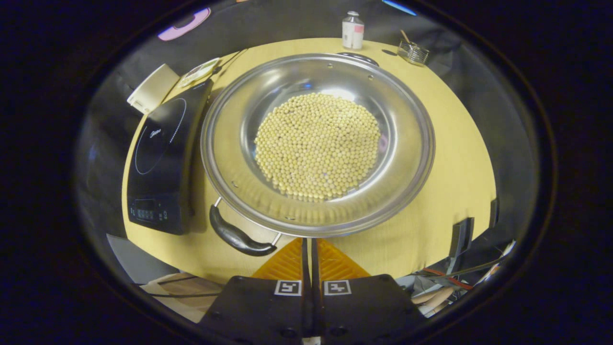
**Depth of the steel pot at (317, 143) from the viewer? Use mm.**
203 mm.

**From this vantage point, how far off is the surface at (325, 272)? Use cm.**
8.2 cm.

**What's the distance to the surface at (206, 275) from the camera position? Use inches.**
6.9 in.

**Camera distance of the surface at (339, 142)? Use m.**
0.201 m.

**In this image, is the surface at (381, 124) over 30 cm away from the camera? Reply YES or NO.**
NO.

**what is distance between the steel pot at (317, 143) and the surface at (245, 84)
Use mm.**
152 mm.

